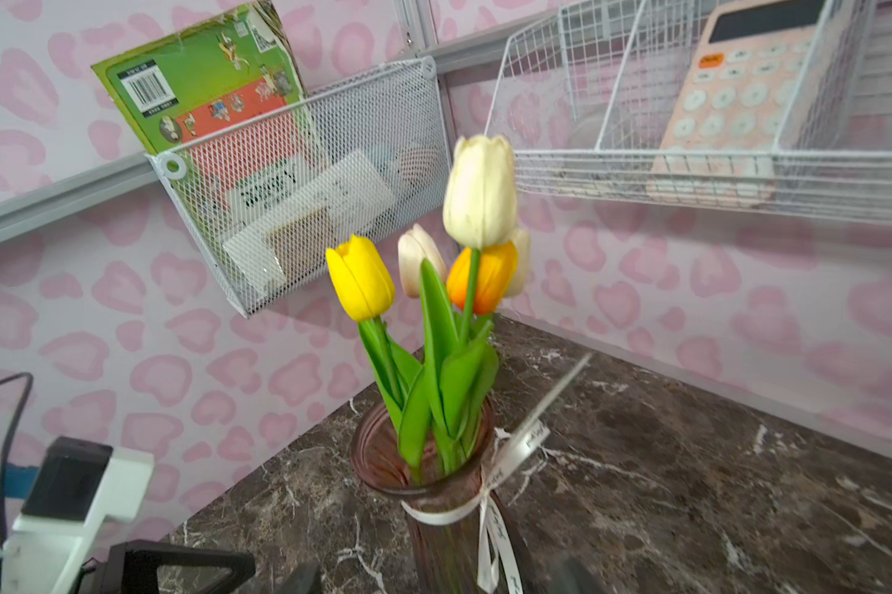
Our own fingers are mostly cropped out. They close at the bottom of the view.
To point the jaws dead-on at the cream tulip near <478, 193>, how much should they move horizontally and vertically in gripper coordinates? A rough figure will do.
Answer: Right by 2 centimetres / up by 7 centimetres
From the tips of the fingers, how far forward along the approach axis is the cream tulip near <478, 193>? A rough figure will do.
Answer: 12 centimetres
